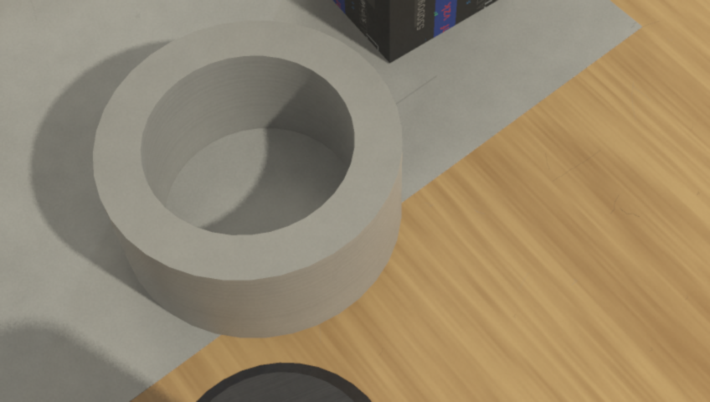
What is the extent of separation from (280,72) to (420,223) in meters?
0.079

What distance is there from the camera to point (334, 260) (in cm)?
36.8

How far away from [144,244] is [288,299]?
52 mm

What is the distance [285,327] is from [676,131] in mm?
178

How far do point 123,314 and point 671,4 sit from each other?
0.873 ft

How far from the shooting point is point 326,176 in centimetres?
43.5

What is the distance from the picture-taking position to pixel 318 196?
43.1 centimetres

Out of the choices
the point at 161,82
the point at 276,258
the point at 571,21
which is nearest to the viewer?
the point at 276,258

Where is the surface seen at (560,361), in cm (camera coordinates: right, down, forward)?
(7.4, 5.8, 39.3)

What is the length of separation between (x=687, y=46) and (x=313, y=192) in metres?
0.172

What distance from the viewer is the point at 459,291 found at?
0.409 m

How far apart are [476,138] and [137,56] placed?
0.490 ft

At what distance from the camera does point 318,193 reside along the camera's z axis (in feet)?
1.415

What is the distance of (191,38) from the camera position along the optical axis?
41.1 cm

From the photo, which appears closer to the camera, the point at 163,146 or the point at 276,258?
the point at 276,258

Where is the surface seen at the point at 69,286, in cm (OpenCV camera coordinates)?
(-10.8, 3.2, 41.4)

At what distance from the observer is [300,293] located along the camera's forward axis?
37.6cm

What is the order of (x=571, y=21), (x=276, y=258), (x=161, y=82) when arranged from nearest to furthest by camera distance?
1. (x=276, y=258)
2. (x=161, y=82)
3. (x=571, y=21)

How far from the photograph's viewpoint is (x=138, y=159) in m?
0.384

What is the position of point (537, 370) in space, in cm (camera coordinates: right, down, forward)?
(6.5, 6.1, 39.2)

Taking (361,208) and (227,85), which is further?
(227,85)

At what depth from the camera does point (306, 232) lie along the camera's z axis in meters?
0.368
